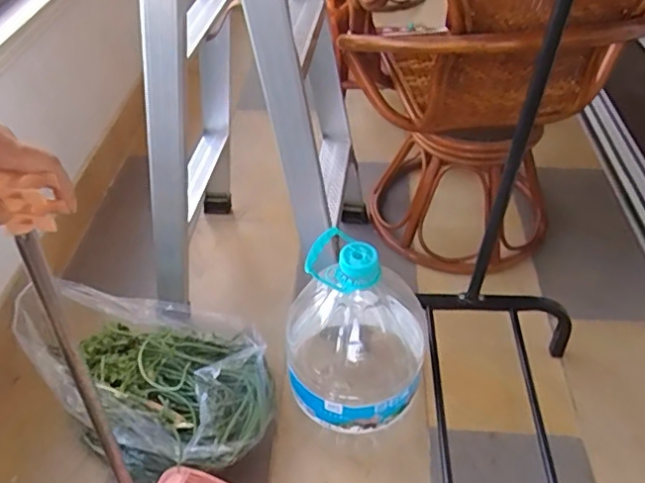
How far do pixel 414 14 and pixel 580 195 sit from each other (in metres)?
1.343

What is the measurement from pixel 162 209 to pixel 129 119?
2.591 ft

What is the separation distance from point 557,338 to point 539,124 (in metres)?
0.468

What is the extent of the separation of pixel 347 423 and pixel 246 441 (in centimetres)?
18.7

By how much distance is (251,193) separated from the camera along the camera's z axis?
1.809 meters

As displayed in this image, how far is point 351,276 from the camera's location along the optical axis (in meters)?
0.858

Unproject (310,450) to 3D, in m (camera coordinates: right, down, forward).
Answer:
(-0.023, 0.401, 1.080)

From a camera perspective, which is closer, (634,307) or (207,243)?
(634,307)

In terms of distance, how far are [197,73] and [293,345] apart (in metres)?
0.700

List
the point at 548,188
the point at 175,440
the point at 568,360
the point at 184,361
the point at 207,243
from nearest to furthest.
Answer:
1. the point at 175,440
2. the point at 184,361
3. the point at 568,360
4. the point at 207,243
5. the point at 548,188

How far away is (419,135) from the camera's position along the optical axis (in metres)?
1.305

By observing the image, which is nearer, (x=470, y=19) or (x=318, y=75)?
(x=470, y=19)

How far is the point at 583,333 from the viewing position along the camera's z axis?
1.245 meters

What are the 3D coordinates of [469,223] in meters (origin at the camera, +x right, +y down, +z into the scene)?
(0.383, -0.048, 1.477)

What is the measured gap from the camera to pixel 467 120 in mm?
1177

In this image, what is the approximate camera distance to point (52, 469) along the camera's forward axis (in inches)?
42.98

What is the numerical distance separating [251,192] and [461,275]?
75.7 centimetres

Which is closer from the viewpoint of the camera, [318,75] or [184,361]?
[184,361]

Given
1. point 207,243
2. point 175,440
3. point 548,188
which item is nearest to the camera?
point 175,440

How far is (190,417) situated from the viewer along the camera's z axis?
40.16 inches

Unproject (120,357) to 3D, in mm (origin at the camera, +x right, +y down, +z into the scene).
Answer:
(-400, 230, 1118)

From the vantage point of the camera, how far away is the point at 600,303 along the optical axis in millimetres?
1354

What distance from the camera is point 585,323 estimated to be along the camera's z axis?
1263 millimetres
